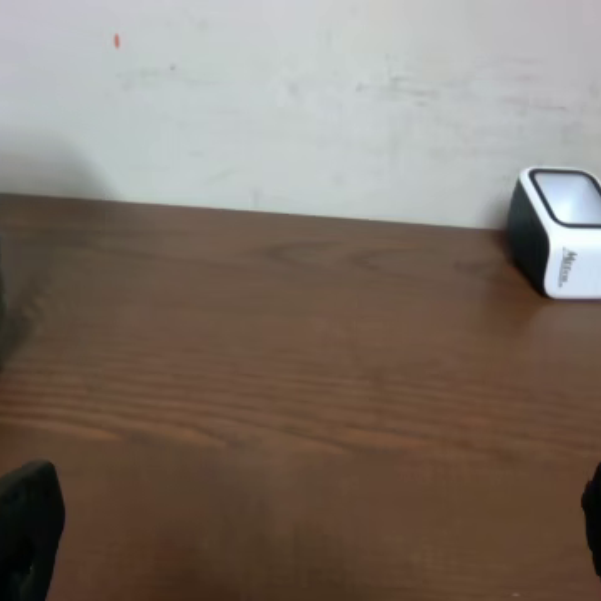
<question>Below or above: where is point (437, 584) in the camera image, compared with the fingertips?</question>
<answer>Point (437, 584) appears below the fingertips in the camera image.</answer>
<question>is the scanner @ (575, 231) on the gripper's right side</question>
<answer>Yes</answer>
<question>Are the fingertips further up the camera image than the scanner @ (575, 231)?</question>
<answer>No.</answer>
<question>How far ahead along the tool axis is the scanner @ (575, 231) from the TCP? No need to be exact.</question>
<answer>0.37 m from the fingertips.</answer>
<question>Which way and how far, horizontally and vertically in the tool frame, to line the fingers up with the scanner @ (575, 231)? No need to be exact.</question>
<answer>Shift 0.22 m to the right and 0.08 m down.</answer>
